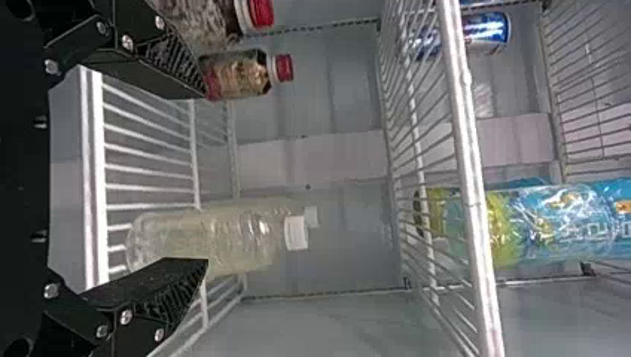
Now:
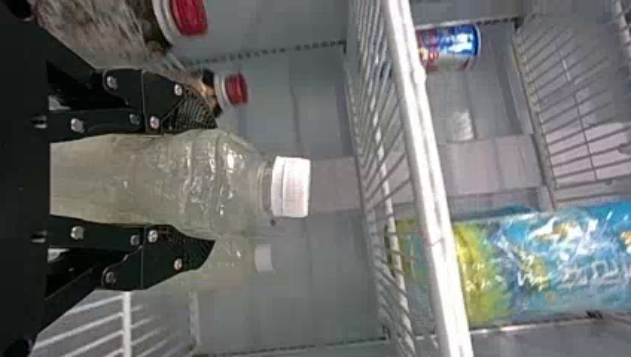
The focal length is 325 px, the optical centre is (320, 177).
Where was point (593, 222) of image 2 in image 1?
[592, 194]
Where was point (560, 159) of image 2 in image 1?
[573, 137]
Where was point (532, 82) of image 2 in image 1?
[554, 63]
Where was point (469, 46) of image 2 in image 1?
[500, 33]
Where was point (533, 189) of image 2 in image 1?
[546, 164]
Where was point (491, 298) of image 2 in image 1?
[510, 247]
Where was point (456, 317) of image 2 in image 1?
[485, 261]
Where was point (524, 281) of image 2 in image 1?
[535, 236]
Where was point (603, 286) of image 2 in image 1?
[594, 241]
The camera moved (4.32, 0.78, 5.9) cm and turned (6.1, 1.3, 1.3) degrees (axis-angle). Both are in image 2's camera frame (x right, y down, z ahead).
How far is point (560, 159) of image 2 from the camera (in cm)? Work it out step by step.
Match in image 1: (573, 137)
Lens distortion: small
Corrected for the turn = (573, 137) rotated by (-6.1, -1.3, -1.3) degrees = (559, 167)
Shift in y = 167 - 159 = 8 px, too small to triangulate
Depth by eye ≈ 47.6 cm
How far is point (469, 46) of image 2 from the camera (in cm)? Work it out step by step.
Match in image 1: (500, 33)
Lens distortion: small
Corrected for the turn = (500, 33) rotated by (-6.1, -1.3, -1.3) degrees = (481, 70)
Shift in y = 70 - 46 = 24 px
Pixels from centre = 70 - 177 = -107 px
Depth = (focal length · move down - pixels from centre · move ahead) / shift = (325 · 0.78 - (-107) · 5.9) / 24 = (253.5 - (-631.3)) / 24 = 884.8 / 24 = 36.9 cm
